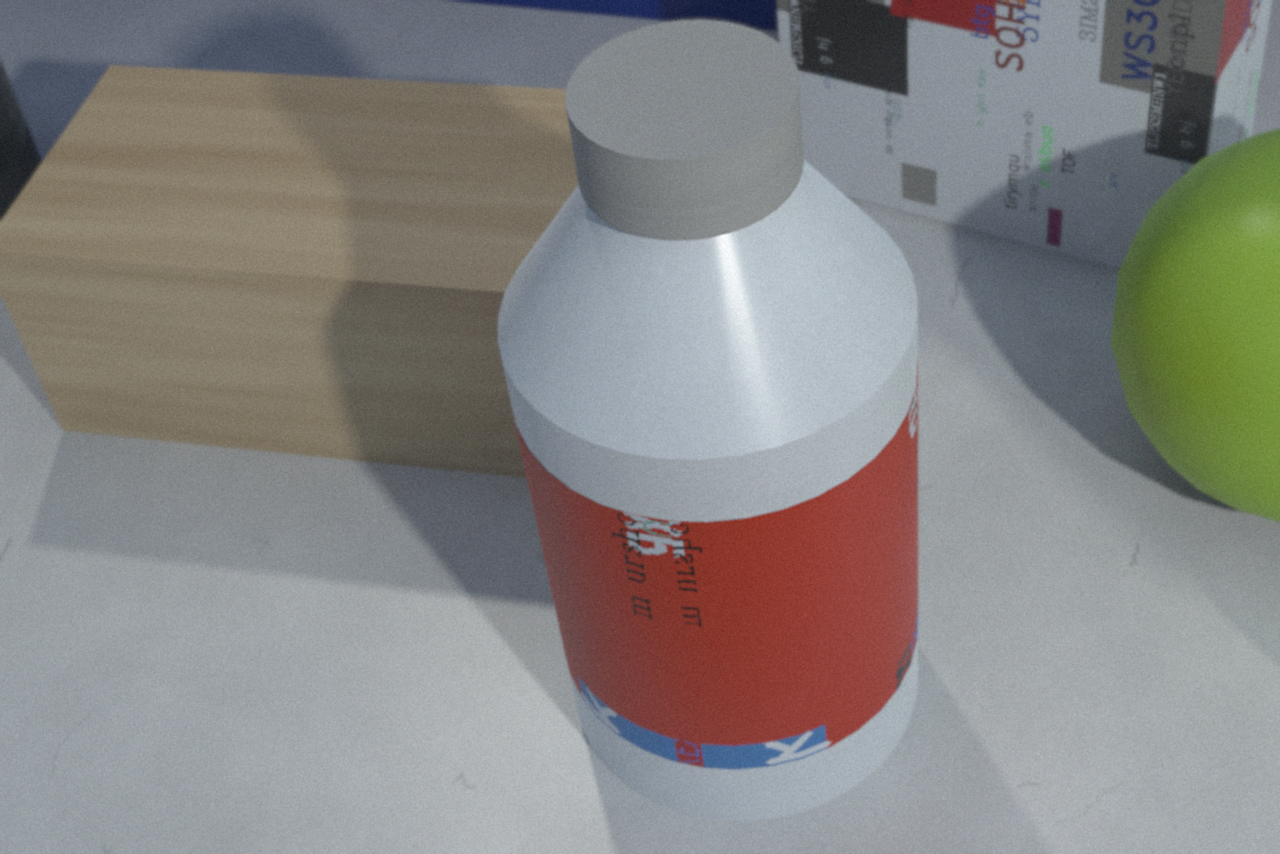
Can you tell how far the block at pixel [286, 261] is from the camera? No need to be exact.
348 millimetres
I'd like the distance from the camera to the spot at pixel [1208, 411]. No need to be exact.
312 millimetres
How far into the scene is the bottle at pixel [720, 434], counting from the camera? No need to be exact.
250 millimetres
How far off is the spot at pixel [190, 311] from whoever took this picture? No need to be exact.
358 millimetres
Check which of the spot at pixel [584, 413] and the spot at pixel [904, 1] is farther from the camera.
the spot at pixel [904, 1]
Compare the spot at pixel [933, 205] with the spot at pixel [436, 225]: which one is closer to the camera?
the spot at pixel [436, 225]
